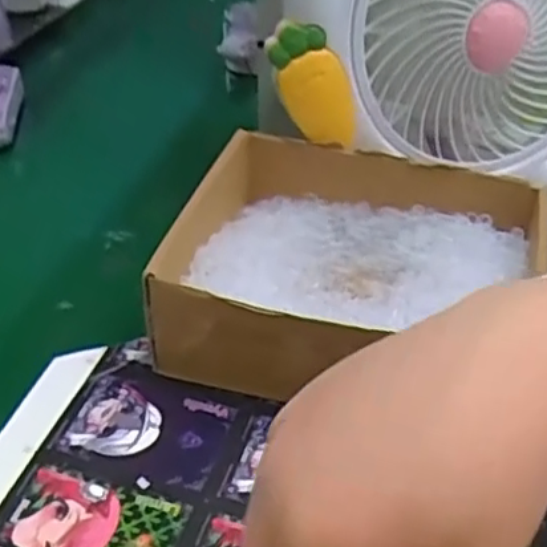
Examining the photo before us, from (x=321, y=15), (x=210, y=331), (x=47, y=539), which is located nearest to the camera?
(x=47, y=539)

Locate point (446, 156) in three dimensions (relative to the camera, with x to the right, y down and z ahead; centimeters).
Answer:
(12.8, -8.5, 56.1)

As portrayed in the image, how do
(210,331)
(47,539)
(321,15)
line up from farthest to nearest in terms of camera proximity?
(321,15), (210,331), (47,539)

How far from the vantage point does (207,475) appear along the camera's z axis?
0.387m

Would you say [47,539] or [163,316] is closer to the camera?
[47,539]

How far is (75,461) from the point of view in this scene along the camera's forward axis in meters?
0.390

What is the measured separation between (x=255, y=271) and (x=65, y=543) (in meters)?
0.189

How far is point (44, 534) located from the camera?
0.359 metres

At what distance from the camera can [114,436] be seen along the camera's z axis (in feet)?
1.324

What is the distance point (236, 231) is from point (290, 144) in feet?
0.227

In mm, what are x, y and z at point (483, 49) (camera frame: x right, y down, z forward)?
(137, -144, 501)

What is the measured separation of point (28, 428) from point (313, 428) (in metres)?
0.245

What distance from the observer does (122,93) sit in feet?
3.219

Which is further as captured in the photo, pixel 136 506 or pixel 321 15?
pixel 321 15

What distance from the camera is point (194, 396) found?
1.397 ft

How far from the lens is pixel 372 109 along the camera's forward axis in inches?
20.42

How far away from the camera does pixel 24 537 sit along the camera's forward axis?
0.357m

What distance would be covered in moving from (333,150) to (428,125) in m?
0.101

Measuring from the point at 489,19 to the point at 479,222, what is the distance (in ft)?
0.422

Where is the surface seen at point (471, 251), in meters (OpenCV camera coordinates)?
(0.126, -0.013, 0.475)

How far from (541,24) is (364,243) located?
0.185m

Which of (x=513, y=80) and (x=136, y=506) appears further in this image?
(x=513, y=80)

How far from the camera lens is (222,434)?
0.408 m
